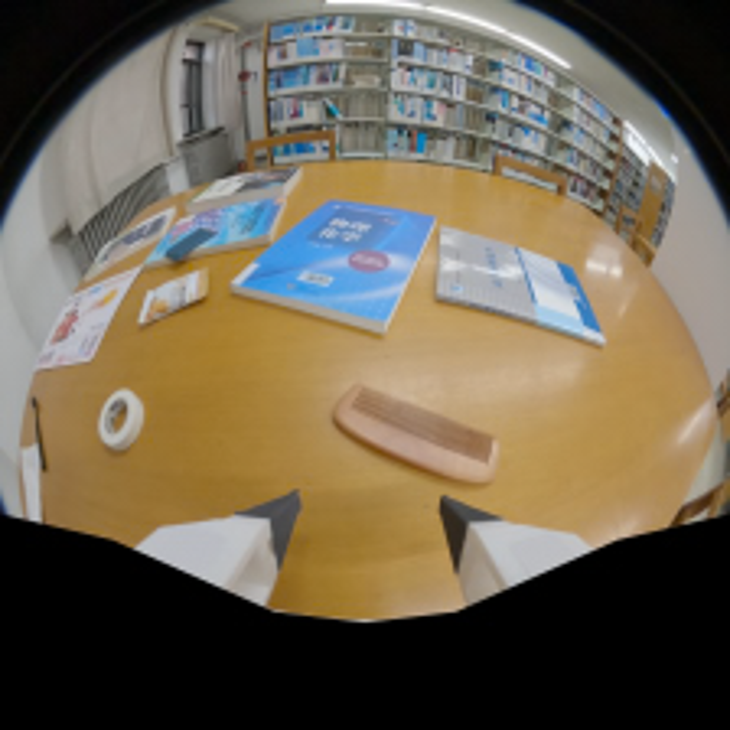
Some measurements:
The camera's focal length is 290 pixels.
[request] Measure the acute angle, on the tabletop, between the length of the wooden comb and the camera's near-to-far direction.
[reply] approximately 67 degrees
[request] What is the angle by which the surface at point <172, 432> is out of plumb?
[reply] approximately 90 degrees
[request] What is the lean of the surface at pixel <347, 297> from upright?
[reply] approximately 89 degrees
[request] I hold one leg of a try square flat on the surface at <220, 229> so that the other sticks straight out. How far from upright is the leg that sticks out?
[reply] approximately 0 degrees
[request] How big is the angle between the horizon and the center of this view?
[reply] approximately 54 degrees
